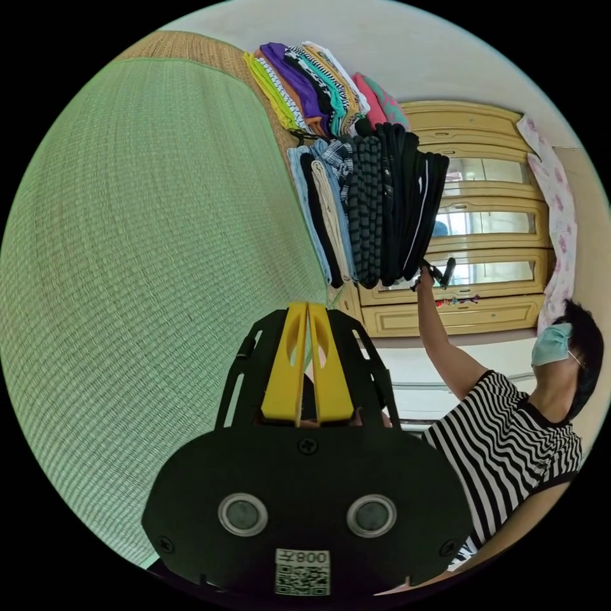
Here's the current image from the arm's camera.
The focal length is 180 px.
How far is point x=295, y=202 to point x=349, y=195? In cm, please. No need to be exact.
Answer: Best guess: 15 centimetres.
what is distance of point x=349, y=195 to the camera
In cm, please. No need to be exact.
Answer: 42 centimetres.
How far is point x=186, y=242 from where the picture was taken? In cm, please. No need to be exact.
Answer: About 21 centimetres.
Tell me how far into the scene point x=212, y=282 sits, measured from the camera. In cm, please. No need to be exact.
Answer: About 25 centimetres.
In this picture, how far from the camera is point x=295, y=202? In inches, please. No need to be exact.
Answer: 18 inches from the camera.
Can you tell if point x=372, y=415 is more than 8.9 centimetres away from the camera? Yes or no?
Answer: No
